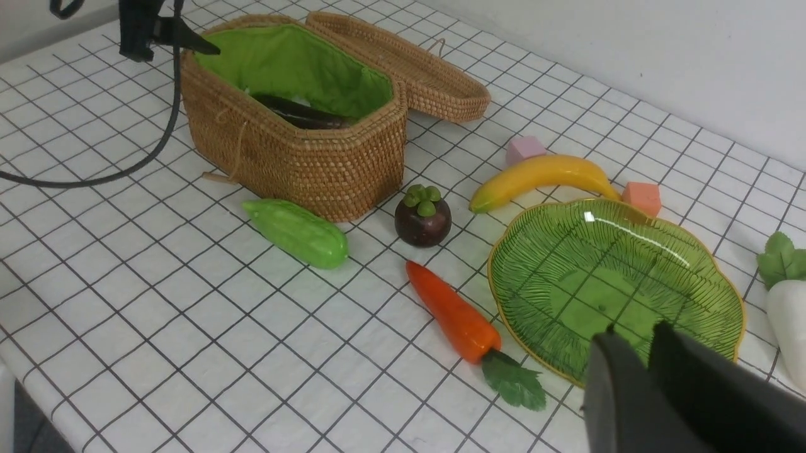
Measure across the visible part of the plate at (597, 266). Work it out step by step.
True size: about 23.7 cm
Edge pixels: (498, 306), (718, 269)
Size in the image = sqrt((718 - 498)^2 + (306 - 269)^2) = 223 px
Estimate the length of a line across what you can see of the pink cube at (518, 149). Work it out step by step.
True size: about 4.4 cm
Edge pixels: (506, 154), (539, 142)
Size in the image = sqrt((539 - 506)^2 + (154 - 142)^2) = 35 px
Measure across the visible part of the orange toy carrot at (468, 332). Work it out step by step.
True size: about 19.3 cm
Edge pixels: (406, 269), (543, 408)
Size in the image = sqrt((543 - 406)^2 + (408 - 269)^2) = 195 px
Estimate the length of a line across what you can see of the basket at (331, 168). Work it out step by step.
True size: about 26.2 cm
Edge pixels: (190, 126), (403, 156)
Size in the image = sqrt((403 - 190)^2 + (156 - 126)^2) = 215 px
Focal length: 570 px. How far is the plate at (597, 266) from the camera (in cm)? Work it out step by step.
Distance = focal length * true size / size in the image = 570 * 23.7 / 223 = 60.6 cm
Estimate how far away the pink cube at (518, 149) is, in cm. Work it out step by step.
Distance = focal length * true size / size in the image = 570 * 4.4 / 35 = 71.7 cm
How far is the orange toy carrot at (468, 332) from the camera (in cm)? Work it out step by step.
Distance = focal length * true size / size in the image = 570 * 19.3 / 195 = 56.4 cm
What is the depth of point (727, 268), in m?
0.648
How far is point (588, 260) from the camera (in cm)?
64.3
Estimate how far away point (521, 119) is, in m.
0.816
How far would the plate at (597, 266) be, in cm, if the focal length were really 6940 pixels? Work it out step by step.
Distance = focal length * true size / size in the image = 6940 * 23.7 / 223 = 737.6 cm
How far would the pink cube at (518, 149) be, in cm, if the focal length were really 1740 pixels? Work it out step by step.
Distance = focal length * true size / size in the image = 1740 * 4.4 / 35 = 218.7 cm
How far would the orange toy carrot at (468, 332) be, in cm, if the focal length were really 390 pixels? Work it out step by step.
Distance = focal length * true size / size in the image = 390 * 19.3 / 195 = 38.6 cm
